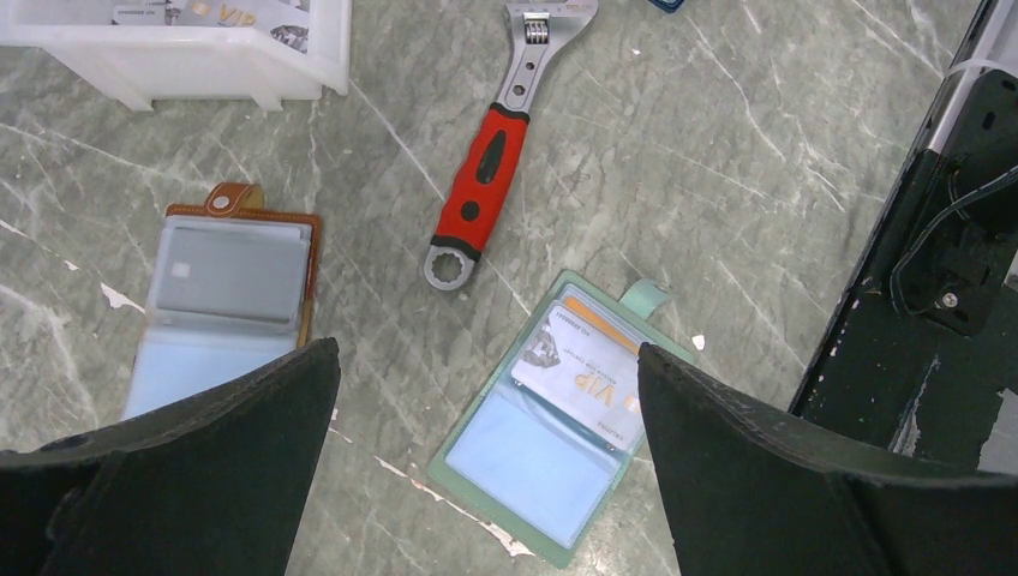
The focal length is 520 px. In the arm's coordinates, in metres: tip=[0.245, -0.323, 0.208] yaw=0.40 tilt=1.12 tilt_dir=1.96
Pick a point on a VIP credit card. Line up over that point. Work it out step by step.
VIP credit card: pixel (574, 365)
Where the gripper would land: (486, 386)
Error right in the picture ≈ 0.056 m
Error up in the picture ≈ 0.013 m
Picture right, in the arm's axes = (cos(yaw), sin(yaw)) = (cos(0.40), sin(0.40)) = (0.921, 0.389)
Picture up, in the arm's axes = (-sin(yaw), cos(yaw)) = (-0.389, 0.921)
Move = error right × picture right + error up × picture up = 0.056 × (0.921, 0.389) + 0.013 × (-0.389, 0.921) = (0.047, 0.034) m
Goal = tip + move = (0.245, -0.323) + (0.047, 0.034) = (0.292, -0.289) m
Distance to move = √(0.047² + 0.034²) = 0.058 m
Lined up before the move (within 0.02 m)? 0.058 ≥ 0.02, so no
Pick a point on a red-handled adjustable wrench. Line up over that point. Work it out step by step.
Red-handled adjustable wrench: pixel (545, 24)
Where the gripper would land: (486, 386)
Error right in the picture ≈ 0.036 m
Error up in the picture ≈ 0.255 m
Picture right, in the arm's axes = (cos(yaw), sin(yaw)) = (cos(0.40), sin(0.40)) = (0.921, 0.389)
Picture up, in the arm's axes = (-sin(yaw), cos(yaw)) = (-0.389, 0.921)
Move = error right × picture right + error up × picture up = 0.036 × (0.921, 0.389) + 0.255 × (-0.389, 0.921) = (-0.066, 0.249) m
Goal = tip + move = (0.245, -0.323) + (-0.066, 0.249) = (0.179, -0.074) m
Distance to move = √((-0.066)² + 0.249²) = 0.258 m
Lined up before the move (within 0.02 m)? 0.258 ≥ 0.02, so no
